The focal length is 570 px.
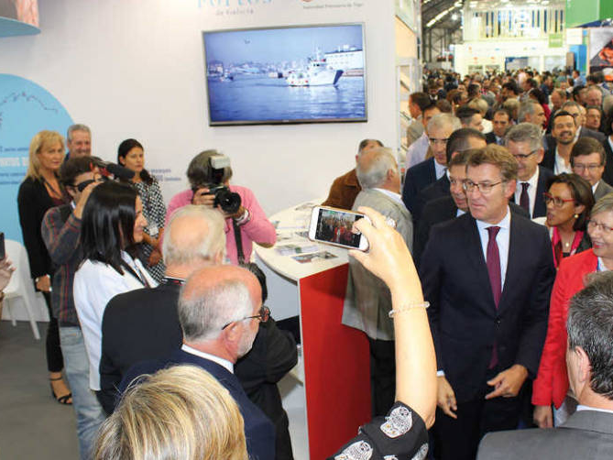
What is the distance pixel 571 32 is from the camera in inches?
756

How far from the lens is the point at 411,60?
21.3 feet

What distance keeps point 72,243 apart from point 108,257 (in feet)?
1.85

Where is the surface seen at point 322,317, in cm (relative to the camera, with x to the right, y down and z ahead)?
(9, 50, 329)

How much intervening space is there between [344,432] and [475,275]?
1597 mm

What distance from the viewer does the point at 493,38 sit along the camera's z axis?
99.2 ft

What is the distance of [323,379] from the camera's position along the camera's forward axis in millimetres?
3313

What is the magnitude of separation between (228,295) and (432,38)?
52736 millimetres

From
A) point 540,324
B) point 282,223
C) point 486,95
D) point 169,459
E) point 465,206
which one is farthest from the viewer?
point 486,95

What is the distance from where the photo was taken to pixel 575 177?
3034 millimetres

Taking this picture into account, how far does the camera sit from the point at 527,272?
244 cm

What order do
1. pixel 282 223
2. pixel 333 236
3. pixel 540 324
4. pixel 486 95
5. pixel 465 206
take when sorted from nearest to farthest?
pixel 333 236 → pixel 540 324 → pixel 465 206 → pixel 282 223 → pixel 486 95

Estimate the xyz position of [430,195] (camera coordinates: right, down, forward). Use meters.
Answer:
(0.77, -0.21, 3.50)

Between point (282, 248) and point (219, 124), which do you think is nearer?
point (282, 248)

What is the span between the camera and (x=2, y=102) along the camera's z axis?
20.0 feet

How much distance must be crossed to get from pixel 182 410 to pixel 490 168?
6.02ft

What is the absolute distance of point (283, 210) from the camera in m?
5.74

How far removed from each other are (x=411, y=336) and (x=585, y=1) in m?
9.55

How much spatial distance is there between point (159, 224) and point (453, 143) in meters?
2.14

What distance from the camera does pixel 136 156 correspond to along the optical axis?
15.8ft

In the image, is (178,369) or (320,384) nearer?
(178,369)

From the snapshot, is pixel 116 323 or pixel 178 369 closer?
pixel 178 369

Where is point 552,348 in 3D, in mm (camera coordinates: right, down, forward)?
(1078, 520, 2438)
